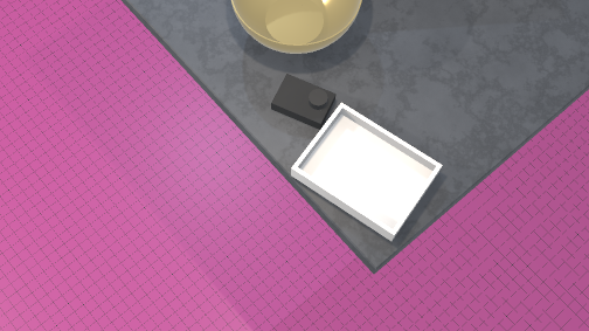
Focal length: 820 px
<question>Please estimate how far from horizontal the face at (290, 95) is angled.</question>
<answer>0°</answer>
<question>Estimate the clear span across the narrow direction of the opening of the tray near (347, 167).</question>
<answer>11.4 centimeters</answer>
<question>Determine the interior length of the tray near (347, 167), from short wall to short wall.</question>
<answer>15.7 centimeters</answer>
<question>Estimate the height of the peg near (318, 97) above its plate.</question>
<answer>1.3 centimeters</answer>
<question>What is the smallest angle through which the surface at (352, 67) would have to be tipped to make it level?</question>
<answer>0°</answer>
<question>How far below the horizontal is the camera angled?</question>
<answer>67°</answer>
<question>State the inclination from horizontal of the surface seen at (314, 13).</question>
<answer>2°</answer>
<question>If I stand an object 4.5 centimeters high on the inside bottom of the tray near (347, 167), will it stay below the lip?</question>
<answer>no</answer>
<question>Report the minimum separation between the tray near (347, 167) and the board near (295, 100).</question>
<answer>0.6 centimeters</answer>
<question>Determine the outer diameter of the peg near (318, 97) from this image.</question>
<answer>2.7 centimeters</answer>
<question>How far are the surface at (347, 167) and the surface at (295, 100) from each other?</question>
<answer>12.6 centimeters</answer>
